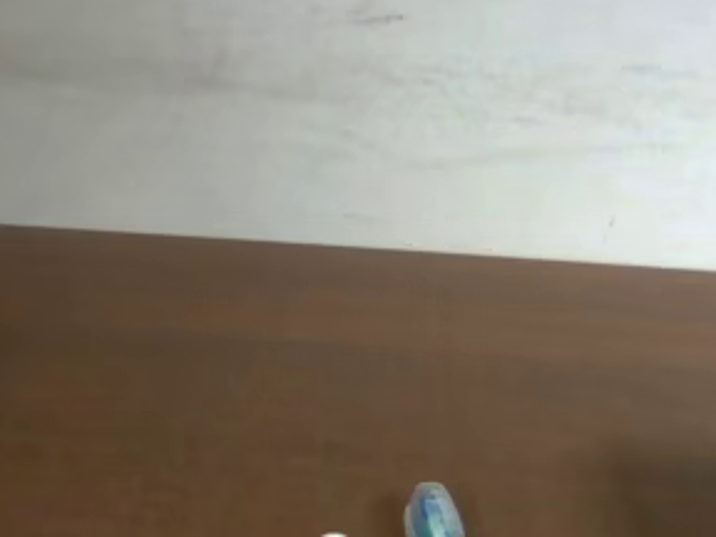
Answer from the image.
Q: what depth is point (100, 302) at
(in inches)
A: 21.0
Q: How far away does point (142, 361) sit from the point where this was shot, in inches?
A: 18.4
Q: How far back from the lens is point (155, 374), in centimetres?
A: 45.6
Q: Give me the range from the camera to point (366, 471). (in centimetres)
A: 38.4
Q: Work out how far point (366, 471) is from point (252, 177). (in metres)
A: 0.300
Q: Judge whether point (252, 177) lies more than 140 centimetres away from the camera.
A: no
